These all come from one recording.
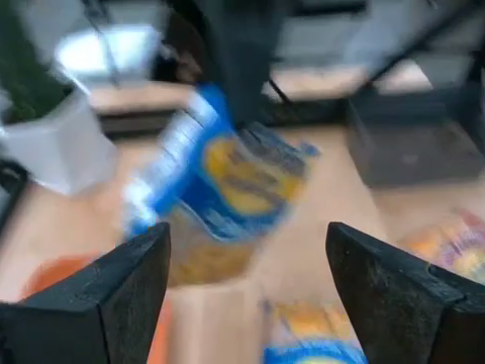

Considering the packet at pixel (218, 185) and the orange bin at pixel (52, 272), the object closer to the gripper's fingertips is the packet.
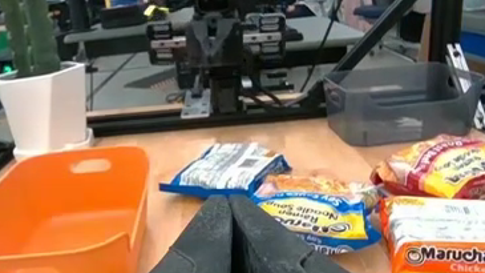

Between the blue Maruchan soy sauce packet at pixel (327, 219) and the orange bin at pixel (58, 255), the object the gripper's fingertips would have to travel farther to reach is the blue Maruchan soy sauce packet.
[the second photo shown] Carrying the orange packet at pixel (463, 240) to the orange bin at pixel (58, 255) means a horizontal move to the left in the frame.
